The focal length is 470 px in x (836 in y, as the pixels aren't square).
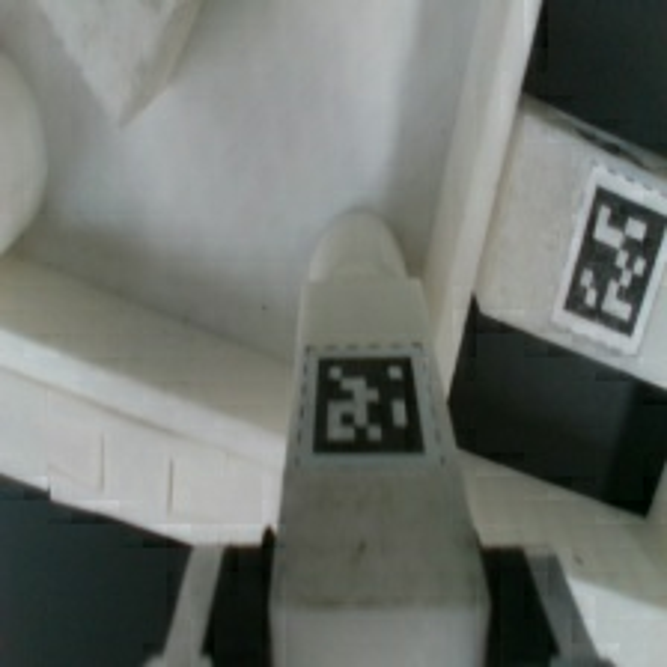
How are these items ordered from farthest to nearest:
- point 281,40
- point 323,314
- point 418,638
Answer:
point 281,40, point 323,314, point 418,638

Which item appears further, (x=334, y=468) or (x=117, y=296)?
(x=117, y=296)

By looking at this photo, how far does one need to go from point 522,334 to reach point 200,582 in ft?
0.39

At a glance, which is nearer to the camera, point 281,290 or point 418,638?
point 418,638

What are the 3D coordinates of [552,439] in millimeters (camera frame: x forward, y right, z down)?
(165, 75, 22)

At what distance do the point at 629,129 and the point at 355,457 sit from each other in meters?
0.11

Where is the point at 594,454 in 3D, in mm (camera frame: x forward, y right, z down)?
(166, 90, 25)

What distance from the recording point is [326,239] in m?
0.14

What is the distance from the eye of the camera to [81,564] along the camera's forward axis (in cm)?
18.3

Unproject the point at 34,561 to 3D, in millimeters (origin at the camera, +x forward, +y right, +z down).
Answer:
(183, -118, 51)

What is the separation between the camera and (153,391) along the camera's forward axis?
0.439ft

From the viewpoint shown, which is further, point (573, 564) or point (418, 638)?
point (573, 564)

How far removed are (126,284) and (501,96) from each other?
11.6cm

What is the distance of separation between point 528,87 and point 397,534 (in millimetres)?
100

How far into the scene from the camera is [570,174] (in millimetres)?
115

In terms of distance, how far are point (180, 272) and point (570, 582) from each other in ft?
0.44

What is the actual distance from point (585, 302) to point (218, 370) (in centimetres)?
10.4

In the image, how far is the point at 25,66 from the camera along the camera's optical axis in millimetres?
135

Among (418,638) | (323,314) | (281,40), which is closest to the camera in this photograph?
(418,638)

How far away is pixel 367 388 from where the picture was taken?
8.5 cm

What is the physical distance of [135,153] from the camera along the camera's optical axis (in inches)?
5.54

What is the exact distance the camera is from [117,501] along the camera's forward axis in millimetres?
144

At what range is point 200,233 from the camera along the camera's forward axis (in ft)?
0.48
